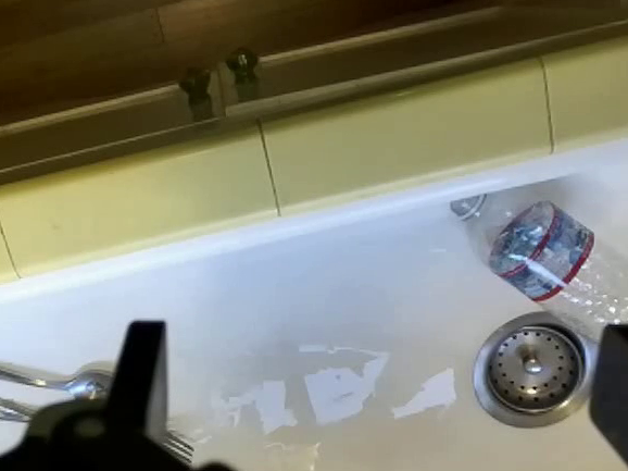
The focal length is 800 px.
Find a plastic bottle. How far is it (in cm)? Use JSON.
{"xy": [541, 251], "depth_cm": 61.7}
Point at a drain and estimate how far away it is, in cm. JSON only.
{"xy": [531, 371], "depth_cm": 70.8}
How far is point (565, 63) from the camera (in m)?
0.44
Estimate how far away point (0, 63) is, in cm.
104.8
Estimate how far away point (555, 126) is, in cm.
44.6
